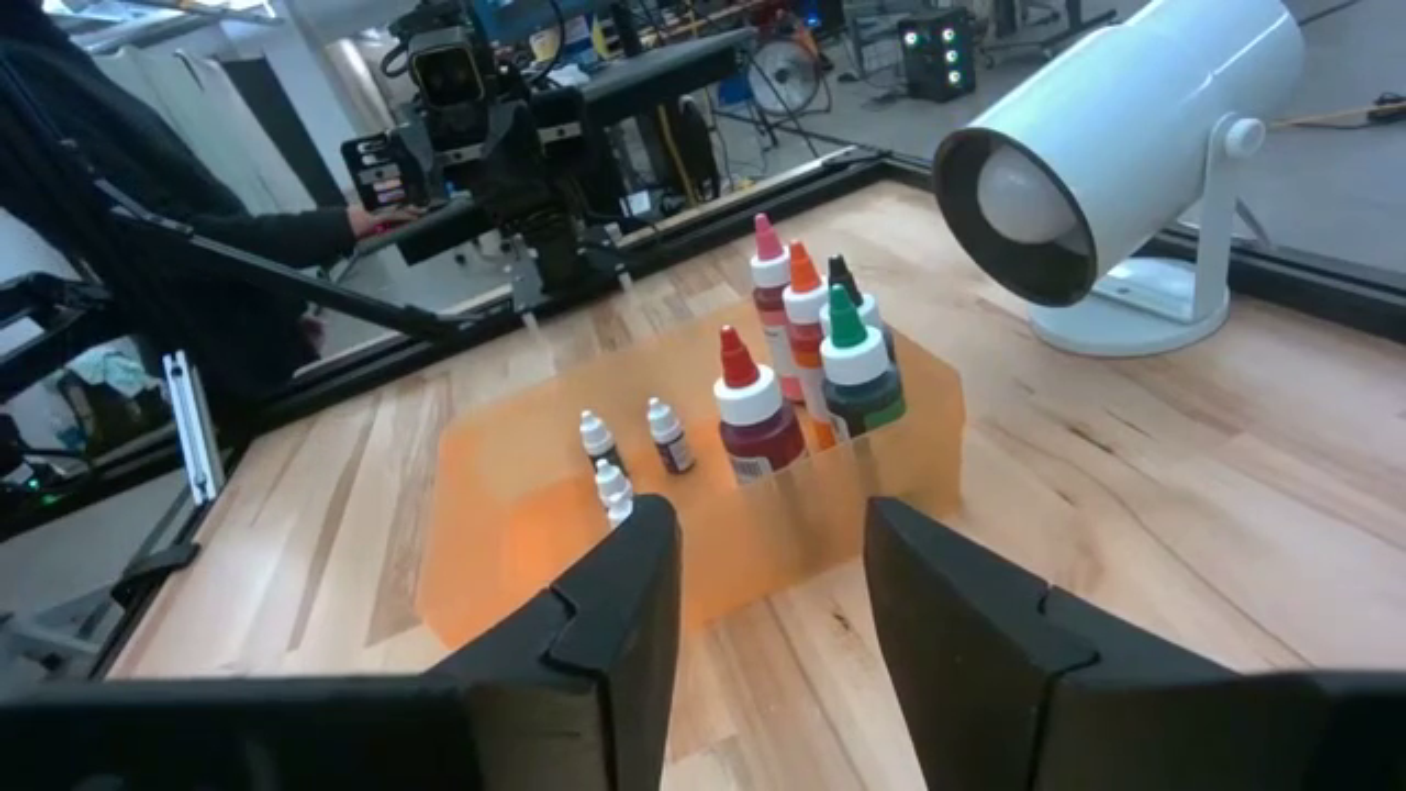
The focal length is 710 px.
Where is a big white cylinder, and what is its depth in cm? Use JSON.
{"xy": [1121, 152], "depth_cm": 32.3}
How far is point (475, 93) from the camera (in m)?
0.539
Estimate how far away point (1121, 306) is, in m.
0.418
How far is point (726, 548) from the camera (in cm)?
30.4
